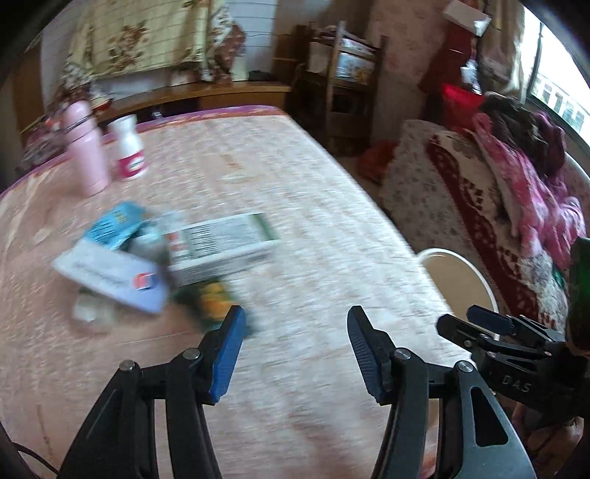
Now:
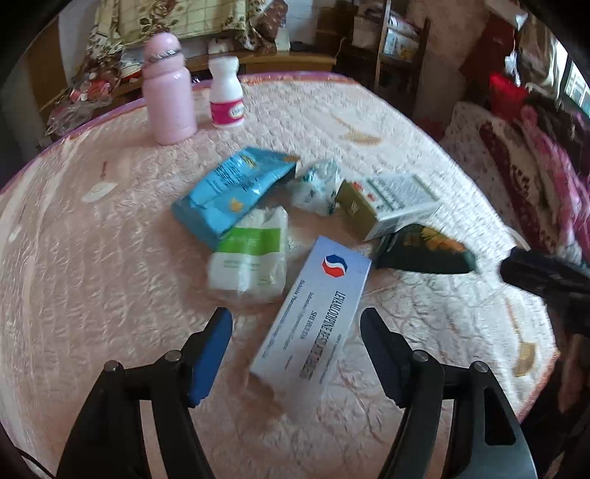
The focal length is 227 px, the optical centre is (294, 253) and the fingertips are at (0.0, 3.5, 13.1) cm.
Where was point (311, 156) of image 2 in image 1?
[177, 203]
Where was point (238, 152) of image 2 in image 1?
[114, 209]
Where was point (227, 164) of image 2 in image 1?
[101, 222]
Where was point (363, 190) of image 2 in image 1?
[176, 240]
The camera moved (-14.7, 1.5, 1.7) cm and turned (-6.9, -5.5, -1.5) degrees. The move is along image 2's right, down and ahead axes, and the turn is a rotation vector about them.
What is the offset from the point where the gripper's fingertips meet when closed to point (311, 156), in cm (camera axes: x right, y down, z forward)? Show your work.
Match in image 1: (177, 203)
Lens distortion: too large to triangulate
Estimated depth ≈ 25.9 cm
Right of the camera ≈ 2.0 cm
Down from the camera ≈ -11.9 cm
From the fingertips = (right, down, depth) - fingertips = (2.0, -11.9, 25.9) - (0.0, 3.5, 13.1) = (2.0, -15.4, 12.8) cm
Between the fingers? no
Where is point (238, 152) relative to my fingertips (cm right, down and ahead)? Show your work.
Match in image 1: (114, 209)
Lens distortion: too large to triangulate
Estimated depth ≈ 21.6 cm
Right of the camera ≈ -5.9 cm
Down from the camera ≈ -10.5 cm
From the fingertips = (right, down, depth) - fingertips = (-5.9, -10.5, 21.6) - (0.0, 3.5, 13.1) = (-5.9, -14.0, 8.5) cm
Between the fingers? no
